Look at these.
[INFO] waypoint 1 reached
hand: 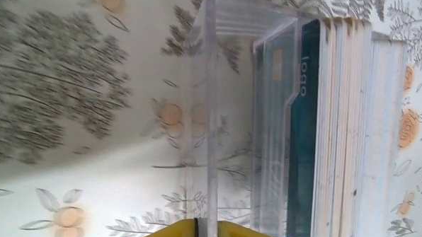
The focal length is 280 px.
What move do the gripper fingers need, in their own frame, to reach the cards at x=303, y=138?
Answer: right 4.0 cm, up 2.0 cm and forward 3.0 cm
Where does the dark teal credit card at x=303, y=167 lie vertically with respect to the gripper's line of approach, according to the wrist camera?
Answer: up 0.9 cm
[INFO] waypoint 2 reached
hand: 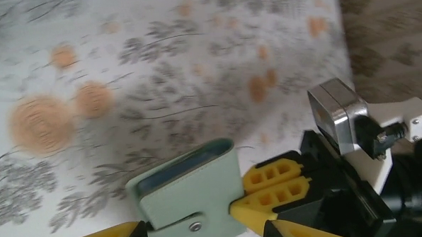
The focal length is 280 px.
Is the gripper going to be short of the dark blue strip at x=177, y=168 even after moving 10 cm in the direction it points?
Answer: no
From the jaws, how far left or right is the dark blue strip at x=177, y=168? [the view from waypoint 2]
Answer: left 1.8 cm
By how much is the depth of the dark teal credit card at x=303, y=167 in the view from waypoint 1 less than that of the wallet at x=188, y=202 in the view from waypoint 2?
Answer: 7.9 cm
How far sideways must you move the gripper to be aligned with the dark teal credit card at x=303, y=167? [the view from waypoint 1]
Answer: right 4.0 cm
